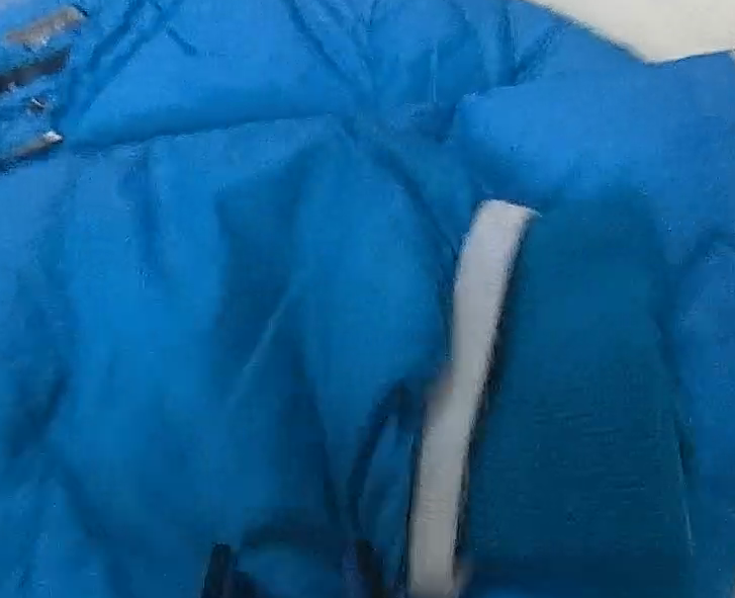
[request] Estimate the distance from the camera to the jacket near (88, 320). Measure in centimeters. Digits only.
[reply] 13
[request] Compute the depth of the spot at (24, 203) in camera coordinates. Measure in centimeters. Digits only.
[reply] 15
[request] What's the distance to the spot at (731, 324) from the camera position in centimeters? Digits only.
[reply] 11
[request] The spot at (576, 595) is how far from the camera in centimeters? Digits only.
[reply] 10
